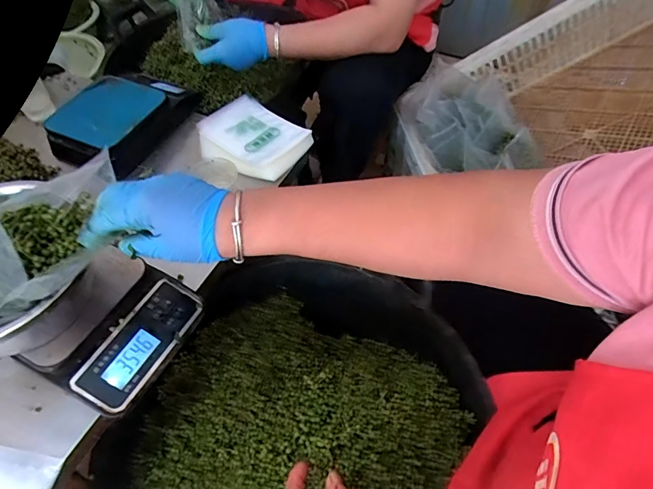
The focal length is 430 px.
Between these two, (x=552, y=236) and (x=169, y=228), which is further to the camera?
(x=169, y=228)

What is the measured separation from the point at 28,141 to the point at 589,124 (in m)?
1.084

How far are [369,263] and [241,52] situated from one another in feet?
1.813

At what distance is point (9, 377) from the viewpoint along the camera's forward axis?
46.4 cm

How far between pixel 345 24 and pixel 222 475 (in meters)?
0.711

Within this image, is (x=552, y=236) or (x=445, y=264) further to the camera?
(x=445, y=264)

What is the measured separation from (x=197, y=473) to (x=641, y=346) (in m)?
0.478

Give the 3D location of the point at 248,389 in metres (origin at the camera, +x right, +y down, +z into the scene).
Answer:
(-0.104, 0.193, 0.570)

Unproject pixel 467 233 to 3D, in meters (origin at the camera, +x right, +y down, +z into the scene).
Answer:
(0.107, -0.008, 0.324)

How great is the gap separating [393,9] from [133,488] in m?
0.821

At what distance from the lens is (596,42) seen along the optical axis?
3.211 feet

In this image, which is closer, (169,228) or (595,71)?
(169,228)

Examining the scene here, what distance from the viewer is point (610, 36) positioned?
3.196ft

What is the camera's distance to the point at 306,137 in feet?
2.178

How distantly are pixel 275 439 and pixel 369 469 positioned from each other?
0.393 feet

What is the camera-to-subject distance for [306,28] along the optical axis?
740 mm

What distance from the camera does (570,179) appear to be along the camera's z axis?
0.269m

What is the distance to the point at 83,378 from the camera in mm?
428

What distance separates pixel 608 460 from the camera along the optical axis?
0.213 metres

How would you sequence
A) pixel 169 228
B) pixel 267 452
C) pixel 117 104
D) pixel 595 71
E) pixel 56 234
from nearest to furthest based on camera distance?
pixel 169 228 → pixel 56 234 → pixel 267 452 → pixel 117 104 → pixel 595 71

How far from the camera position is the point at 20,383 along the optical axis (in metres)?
0.459

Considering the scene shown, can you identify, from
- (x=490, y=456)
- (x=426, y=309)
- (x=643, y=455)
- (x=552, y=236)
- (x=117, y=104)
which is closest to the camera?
(x=643, y=455)

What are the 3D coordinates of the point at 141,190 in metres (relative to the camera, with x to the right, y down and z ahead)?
(-0.138, -0.041, 0.322)
